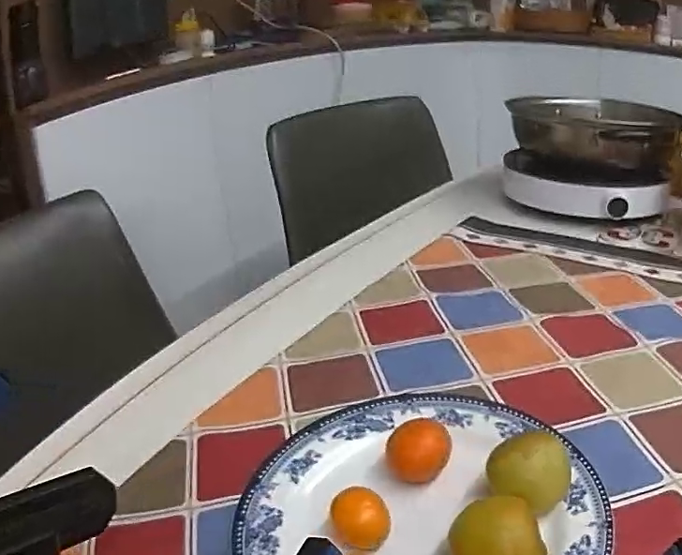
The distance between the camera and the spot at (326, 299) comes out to 590 millimeters.
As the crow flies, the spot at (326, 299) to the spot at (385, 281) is 67 millimeters.
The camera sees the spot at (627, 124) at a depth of 624 millimeters.
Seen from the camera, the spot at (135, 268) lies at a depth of 875 millimeters.
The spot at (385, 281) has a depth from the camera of 611 millimeters.
